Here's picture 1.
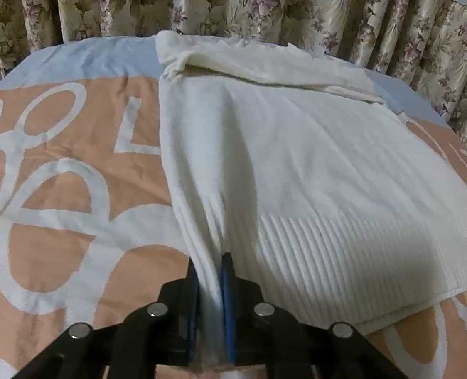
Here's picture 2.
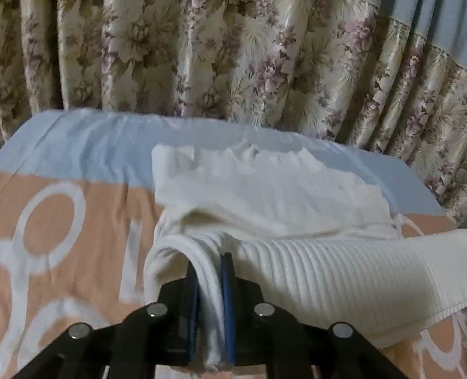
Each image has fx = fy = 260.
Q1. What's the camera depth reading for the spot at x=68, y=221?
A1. About 27.8cm.

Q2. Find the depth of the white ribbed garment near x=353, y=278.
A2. About 12.5cm.

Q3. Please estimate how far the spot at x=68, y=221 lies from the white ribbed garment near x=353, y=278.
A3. About 31.7cm.

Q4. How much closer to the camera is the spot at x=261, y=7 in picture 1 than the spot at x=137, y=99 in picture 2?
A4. 12.2cm.

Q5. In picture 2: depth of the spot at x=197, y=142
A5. About 46.5cm.

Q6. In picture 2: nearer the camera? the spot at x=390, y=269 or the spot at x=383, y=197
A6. The spot at x=390, y=269.

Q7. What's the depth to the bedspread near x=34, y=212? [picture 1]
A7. About 16.6cm.

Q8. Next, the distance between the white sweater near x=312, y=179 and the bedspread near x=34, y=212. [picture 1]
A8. About 25.1cm.

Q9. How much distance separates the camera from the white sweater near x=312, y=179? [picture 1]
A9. About 23.4cm.

